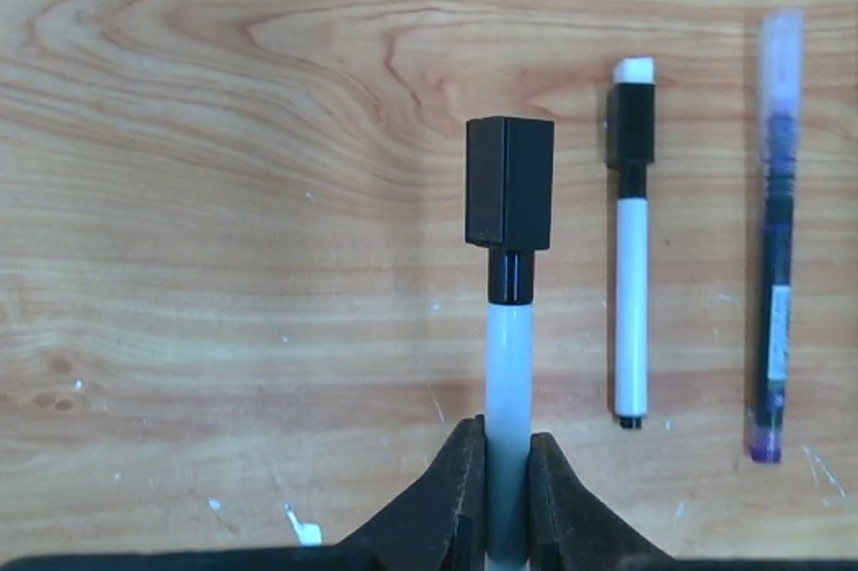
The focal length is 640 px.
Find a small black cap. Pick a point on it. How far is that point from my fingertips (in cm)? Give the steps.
Where the fingertips would meet: pixel (509, 444), depth ≈ 14.9 cm
Small black cap: pixel (508, 147), depth ≈ 10.9 cm
Forward = object depth - fingertip depth = 10.9 - 14.9 = -4.0 cm
Right of the fingertips ≈ 0.0 cm
Down from the fingertips ≈ -5.6 cm
Distance = √(forward² + right² + down²) = √((-4.0)² + 0.0² + (-5.6)²) = 6.9 cm
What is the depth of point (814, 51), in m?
0.207
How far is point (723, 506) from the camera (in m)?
0.215
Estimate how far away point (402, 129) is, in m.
0.189
